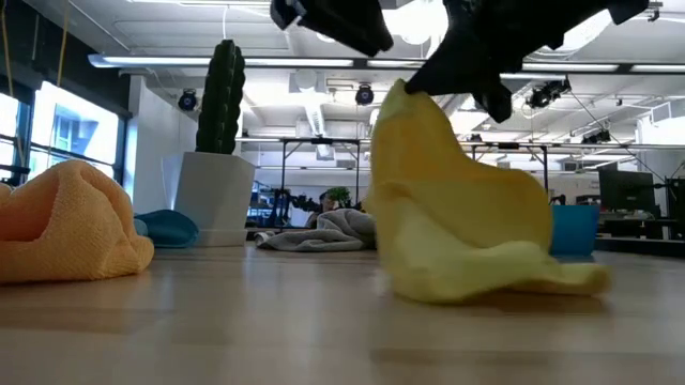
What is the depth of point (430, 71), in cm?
33.1
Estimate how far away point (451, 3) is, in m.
0.37
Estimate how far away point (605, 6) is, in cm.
31.1
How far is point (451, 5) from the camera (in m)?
0.37
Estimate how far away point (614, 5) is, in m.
0.32
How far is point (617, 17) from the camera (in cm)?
32.8
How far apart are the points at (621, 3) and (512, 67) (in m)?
0.11
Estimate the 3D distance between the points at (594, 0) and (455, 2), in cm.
12.1
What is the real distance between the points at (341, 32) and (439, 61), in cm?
9.5
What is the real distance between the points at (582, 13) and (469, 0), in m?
0.10
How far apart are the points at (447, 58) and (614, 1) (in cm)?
15.1
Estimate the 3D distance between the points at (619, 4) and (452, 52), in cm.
15.5
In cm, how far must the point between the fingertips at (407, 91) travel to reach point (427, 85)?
2.2
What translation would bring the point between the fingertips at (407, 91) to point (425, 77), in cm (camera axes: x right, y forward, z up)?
1.5, -1.5, 0.9
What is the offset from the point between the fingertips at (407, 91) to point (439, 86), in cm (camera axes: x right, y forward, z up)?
2.9, -1.1, 0.2
